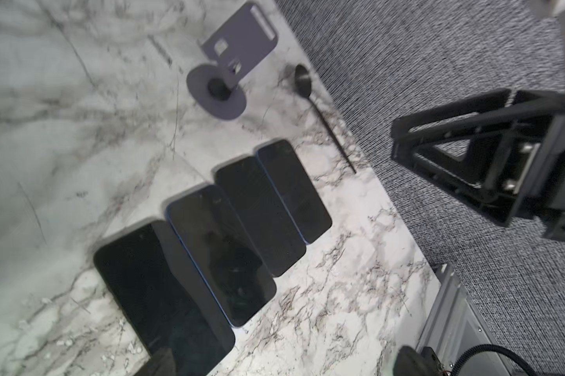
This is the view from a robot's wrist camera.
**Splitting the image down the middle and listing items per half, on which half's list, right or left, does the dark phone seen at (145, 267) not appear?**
Right

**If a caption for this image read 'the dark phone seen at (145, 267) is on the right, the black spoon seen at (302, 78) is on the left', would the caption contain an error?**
Yes

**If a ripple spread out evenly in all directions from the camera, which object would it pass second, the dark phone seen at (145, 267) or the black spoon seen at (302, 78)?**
The black spoon

